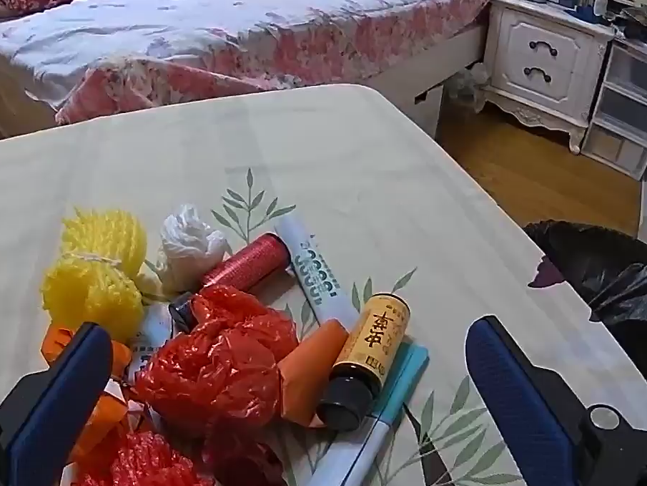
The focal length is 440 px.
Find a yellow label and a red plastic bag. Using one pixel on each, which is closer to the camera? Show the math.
Yellow label: at (374, 342), depth ≈ 18.2 cm
Red plastic bag: at (208, 374), depth ≈ 15.3 cm
Compare the depths: 15.3 < 18.2
Closer: red plastic bag
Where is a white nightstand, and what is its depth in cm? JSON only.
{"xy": [541, 67], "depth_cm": 153.4}
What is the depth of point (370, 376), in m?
0.170
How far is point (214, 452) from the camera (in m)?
0.136
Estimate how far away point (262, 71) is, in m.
0.801
